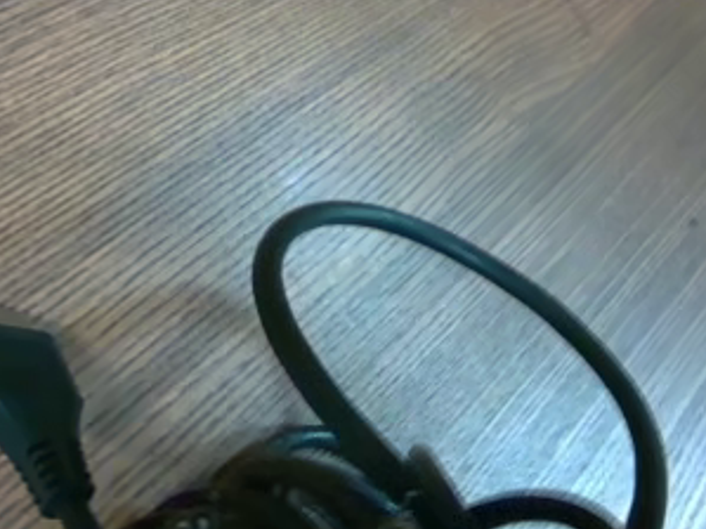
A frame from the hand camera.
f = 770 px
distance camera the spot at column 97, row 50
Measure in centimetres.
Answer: Close to 19.3 cm.
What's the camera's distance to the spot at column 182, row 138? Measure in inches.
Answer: Looks like 7.9 in.
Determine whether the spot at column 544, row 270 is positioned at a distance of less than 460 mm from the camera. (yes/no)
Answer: Yes.
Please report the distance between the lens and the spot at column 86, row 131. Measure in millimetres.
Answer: That's 185 mm.
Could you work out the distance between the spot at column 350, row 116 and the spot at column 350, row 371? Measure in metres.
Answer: The distance is about 0.078 m.
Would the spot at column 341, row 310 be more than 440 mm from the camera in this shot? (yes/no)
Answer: No.
